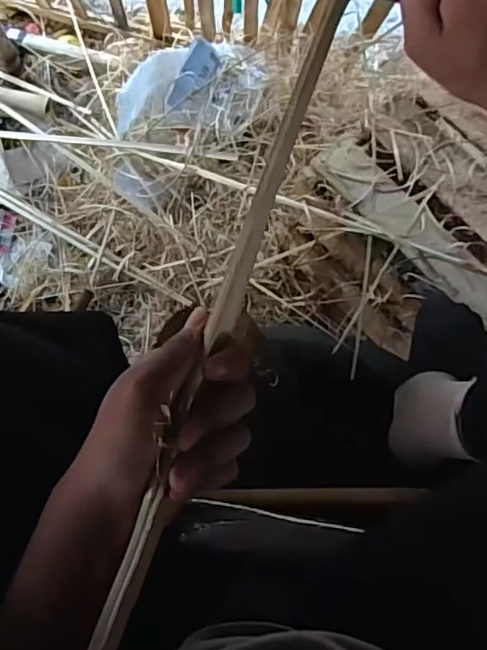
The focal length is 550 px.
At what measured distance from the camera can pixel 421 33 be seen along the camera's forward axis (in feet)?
1.119

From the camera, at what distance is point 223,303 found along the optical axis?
1.066 feet

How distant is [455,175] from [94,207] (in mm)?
754

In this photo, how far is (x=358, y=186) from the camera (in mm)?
900

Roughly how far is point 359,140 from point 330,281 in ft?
0.820

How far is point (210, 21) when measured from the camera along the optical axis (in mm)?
1147

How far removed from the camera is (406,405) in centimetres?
76.5

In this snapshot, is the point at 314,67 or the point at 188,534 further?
the point at 188,534

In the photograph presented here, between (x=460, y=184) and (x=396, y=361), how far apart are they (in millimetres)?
313

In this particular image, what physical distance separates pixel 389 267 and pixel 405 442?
0.284m

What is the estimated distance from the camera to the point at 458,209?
3.044ft

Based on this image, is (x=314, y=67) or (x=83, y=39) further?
(x=83, y=39)

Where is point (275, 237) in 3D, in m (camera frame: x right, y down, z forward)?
(0.058, -0.179, 1.119)

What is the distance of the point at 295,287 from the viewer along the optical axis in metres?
1.149

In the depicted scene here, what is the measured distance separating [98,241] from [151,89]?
1.148 feet

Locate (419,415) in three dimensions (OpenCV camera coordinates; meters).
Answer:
(0.209, 0.106, 0.734)

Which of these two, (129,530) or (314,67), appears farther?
(314,67)

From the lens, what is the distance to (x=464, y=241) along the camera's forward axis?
0.917 metres

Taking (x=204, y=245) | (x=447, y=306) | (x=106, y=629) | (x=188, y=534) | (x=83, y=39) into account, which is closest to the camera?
(x=106, y=629)

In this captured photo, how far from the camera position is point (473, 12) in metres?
0.323

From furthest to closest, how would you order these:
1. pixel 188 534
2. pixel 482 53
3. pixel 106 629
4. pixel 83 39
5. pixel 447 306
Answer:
1. pixel 83 39
2. pixel 447 306
3. pixel 188 534
4. pixel 482 53
5. pixel 106 629

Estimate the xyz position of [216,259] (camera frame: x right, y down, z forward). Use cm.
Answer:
(-6.0, -13.9, 114.1)

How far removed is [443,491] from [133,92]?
0.927m
